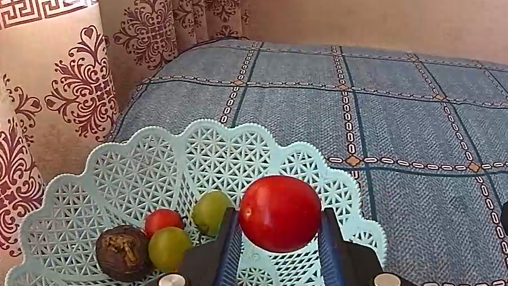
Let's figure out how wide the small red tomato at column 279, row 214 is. 2.7 centimetres
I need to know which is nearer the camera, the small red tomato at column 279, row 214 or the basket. The small red tomato
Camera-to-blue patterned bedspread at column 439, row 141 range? 32.7 centimetres
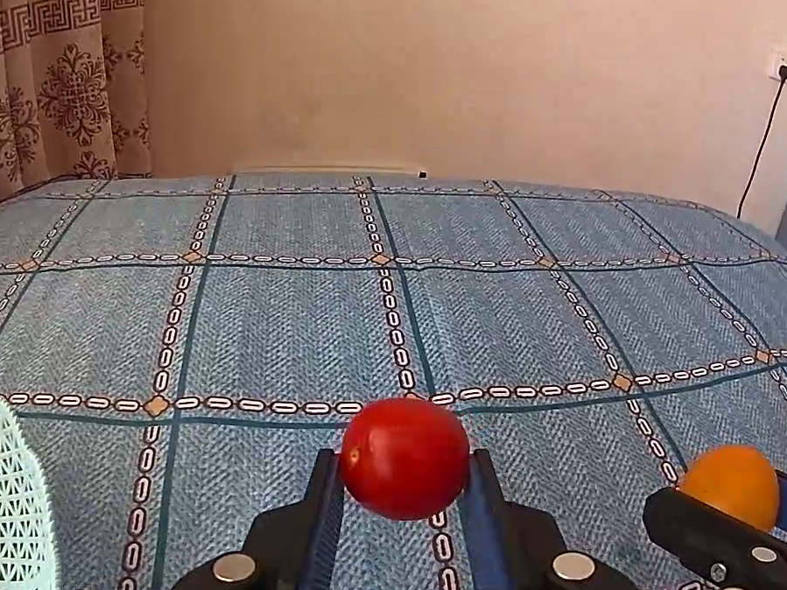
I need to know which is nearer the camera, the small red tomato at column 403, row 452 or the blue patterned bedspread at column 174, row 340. The small red tomato
